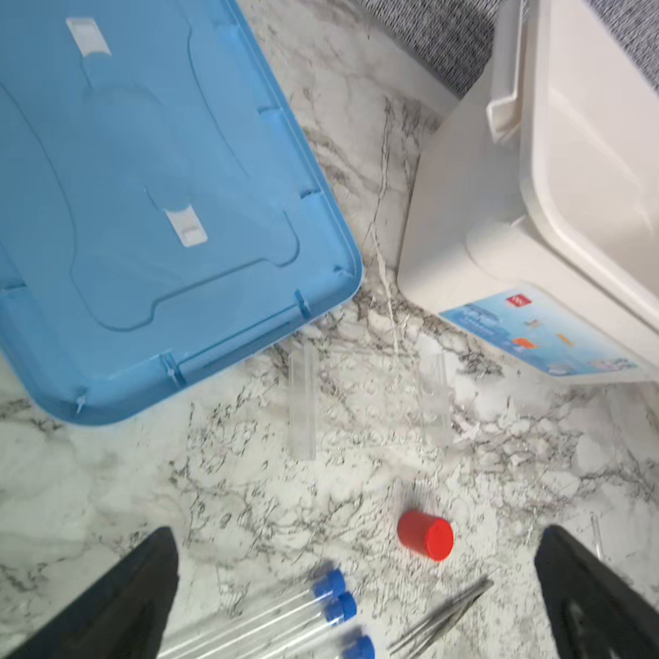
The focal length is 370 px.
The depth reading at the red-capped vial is 28.0 cm.
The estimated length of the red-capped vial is 4.6 cm.
